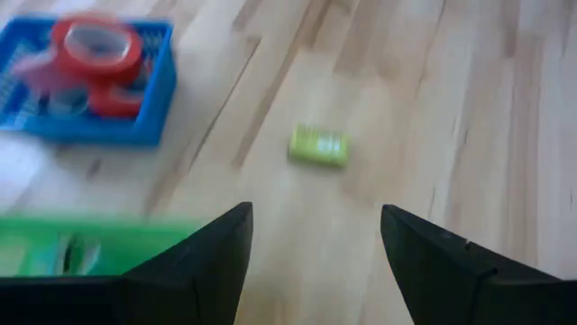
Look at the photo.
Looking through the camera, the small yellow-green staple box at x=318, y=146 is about 249 mm away.
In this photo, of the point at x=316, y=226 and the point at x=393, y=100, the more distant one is the point at x=393, y=100.
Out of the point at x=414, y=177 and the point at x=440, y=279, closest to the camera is the point at x=440, y=279.
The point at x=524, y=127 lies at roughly 267 mm from the camera.
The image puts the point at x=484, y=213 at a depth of 236 mm.
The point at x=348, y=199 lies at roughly 245 mm from the camera.
